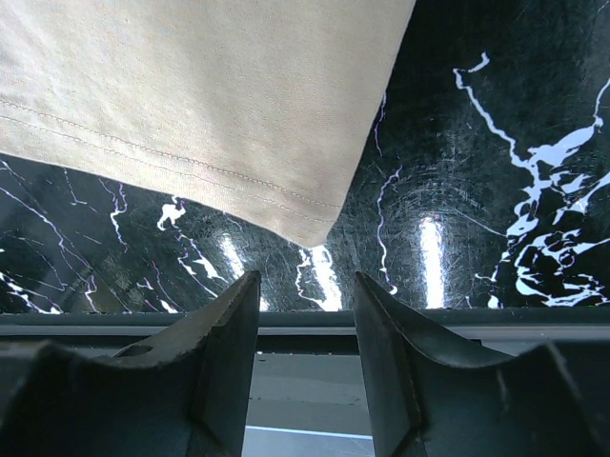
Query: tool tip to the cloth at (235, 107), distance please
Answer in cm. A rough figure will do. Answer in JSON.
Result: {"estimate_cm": 7}
